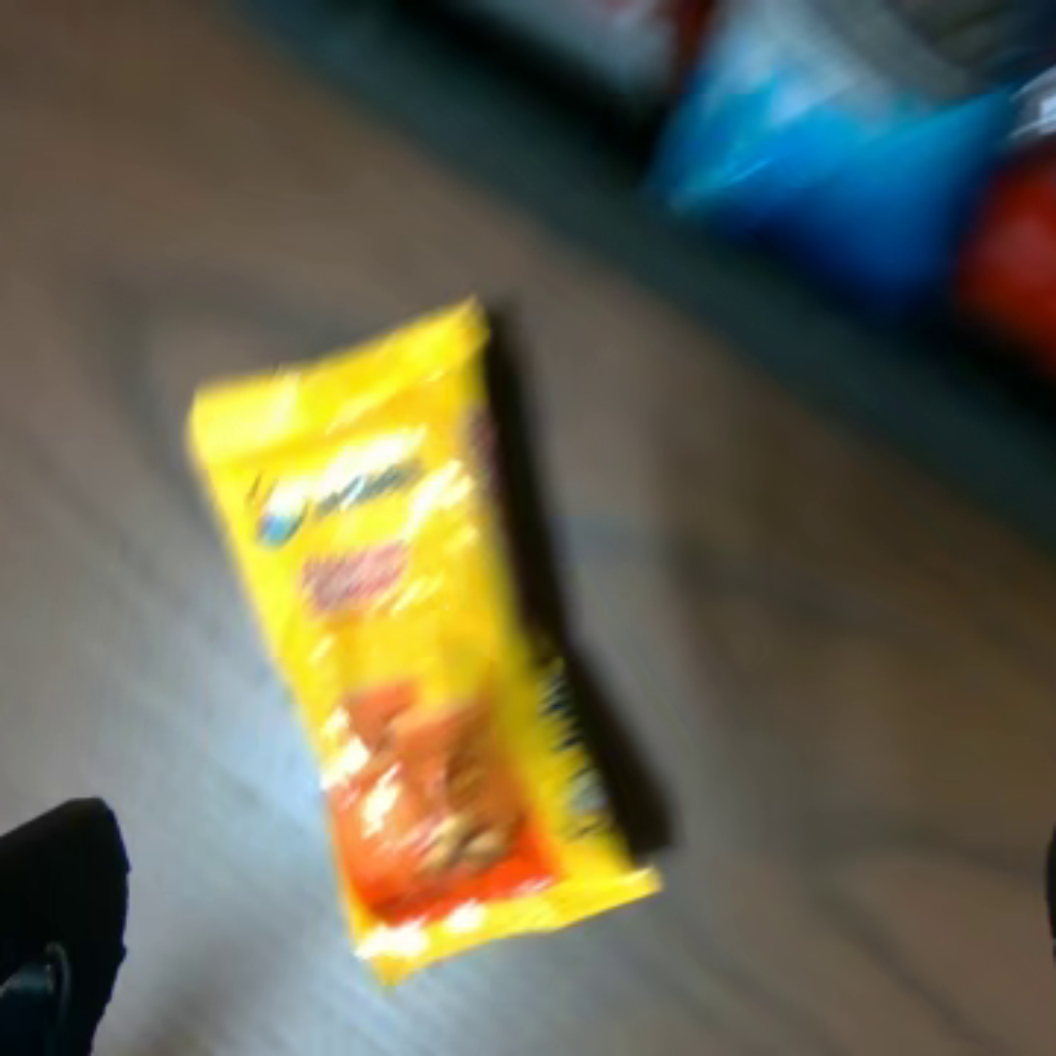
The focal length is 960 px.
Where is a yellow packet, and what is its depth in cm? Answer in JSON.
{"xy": [338, 441], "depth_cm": 19.0}
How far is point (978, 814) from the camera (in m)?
0.193
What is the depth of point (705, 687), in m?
0.200
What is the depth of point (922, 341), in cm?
19.0
